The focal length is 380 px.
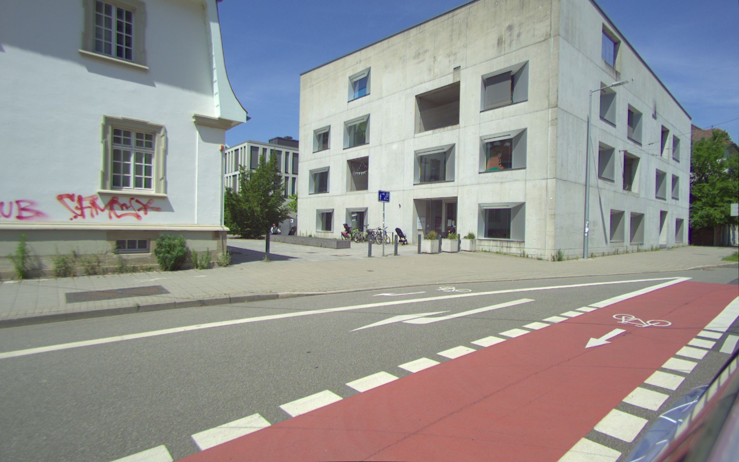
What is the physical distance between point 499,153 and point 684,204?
26.1m

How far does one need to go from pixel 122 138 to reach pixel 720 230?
5192 centimetres

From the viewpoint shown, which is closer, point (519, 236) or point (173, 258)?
point (173, 258)

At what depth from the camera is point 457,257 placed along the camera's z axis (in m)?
17.0

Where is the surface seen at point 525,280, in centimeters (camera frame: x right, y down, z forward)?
(497, 160, 1182)

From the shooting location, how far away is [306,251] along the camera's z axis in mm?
18789

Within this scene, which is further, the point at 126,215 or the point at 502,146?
the point at 502,146

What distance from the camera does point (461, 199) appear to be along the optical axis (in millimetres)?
22059

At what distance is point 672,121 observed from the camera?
3171cm

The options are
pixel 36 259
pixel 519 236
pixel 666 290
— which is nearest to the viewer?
pixel 36 259

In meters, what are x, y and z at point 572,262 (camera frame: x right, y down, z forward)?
(9.40, 1.57, 17.24)

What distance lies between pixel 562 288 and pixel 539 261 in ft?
25.5

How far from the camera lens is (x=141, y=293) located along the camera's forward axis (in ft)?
25.3

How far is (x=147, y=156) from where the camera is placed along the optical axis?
10.8m

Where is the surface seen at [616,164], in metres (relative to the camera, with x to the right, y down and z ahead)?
(15.34, -3.62, 23.22)

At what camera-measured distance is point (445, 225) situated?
25.1 metres

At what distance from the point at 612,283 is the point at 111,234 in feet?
45.1

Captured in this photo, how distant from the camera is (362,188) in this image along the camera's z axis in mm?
31678

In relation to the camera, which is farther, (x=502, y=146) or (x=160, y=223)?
(x=502, y=146)

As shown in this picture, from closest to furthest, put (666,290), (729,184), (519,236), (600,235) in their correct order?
1. (666,290)
2. (519,236)
3. (600,235)
4. (729,184)

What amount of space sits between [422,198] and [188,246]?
17178 mm

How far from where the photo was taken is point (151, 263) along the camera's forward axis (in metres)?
10.3

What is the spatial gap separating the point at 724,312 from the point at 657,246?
27115 millimetres
